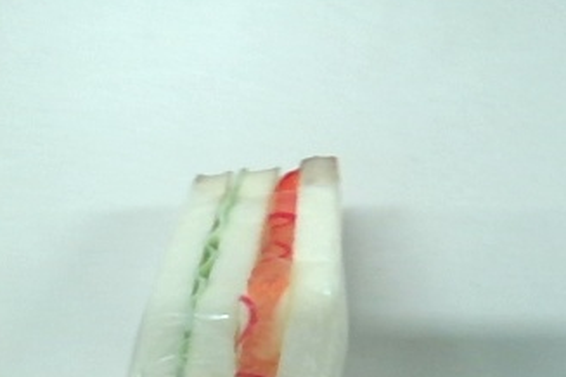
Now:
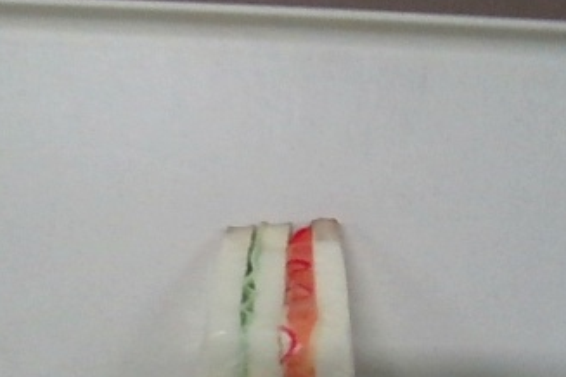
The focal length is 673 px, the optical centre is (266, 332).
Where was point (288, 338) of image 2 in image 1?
moved
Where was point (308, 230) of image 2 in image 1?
moved
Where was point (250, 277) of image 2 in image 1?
moved
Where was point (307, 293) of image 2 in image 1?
moved
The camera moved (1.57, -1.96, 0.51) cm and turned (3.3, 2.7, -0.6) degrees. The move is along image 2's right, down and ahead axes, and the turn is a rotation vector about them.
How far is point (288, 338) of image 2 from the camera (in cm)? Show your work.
Match in image 1: it moved, so can't triangulate
Depth ≈ 21.2 cm
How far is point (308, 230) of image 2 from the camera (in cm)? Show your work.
Match in image 1: it moved, so can't triangulate
Depth ≈ 26.1 cm
